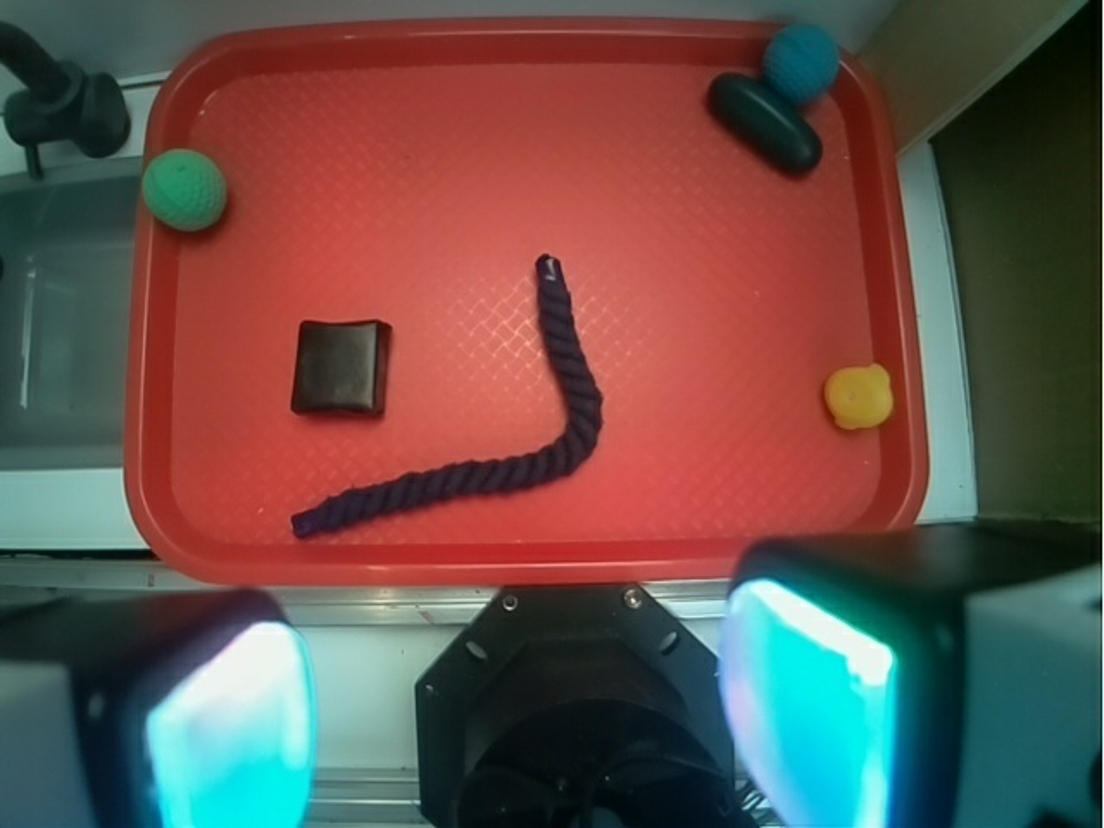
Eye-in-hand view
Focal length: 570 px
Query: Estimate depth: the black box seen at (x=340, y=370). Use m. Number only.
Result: 0.267
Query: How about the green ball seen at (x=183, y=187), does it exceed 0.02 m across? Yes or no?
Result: yes
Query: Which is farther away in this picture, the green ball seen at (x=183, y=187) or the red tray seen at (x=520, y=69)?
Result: red tray
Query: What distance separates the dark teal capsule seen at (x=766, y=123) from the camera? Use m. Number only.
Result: 0.297
